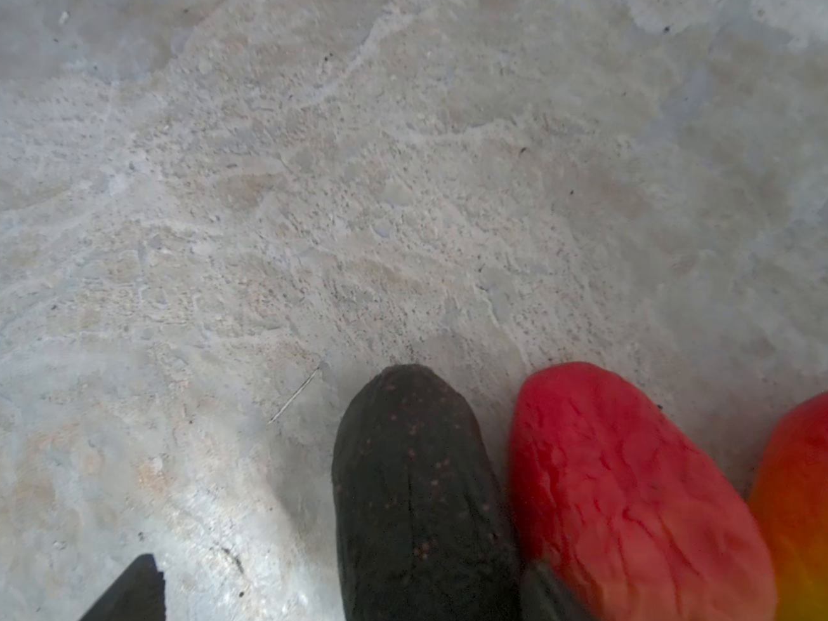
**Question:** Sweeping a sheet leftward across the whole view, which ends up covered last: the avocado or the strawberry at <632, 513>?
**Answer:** The avocado

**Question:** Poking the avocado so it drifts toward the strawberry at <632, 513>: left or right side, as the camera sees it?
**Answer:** Left

